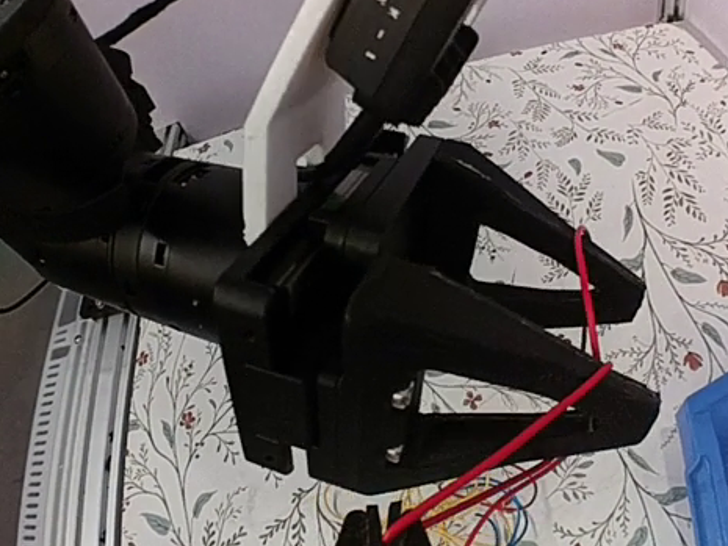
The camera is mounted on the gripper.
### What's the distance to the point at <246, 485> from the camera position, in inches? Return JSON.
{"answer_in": 15.2}

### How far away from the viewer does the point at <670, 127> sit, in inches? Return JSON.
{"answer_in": 18.6}

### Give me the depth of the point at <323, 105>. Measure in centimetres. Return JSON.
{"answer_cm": 11.8}

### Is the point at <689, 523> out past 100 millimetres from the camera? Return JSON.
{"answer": true}

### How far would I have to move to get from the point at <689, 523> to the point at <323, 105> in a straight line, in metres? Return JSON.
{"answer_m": 0.344}

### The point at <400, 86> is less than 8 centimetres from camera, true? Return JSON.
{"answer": false}

